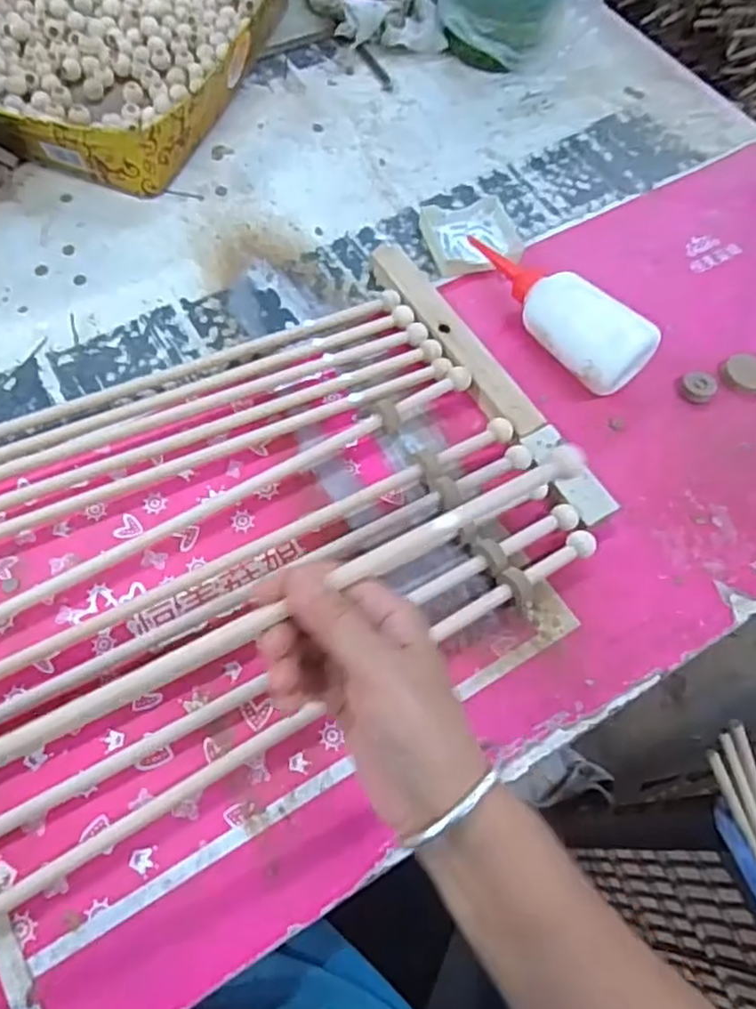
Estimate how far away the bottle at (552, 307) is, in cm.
55.4
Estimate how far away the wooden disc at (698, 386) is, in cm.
55.8
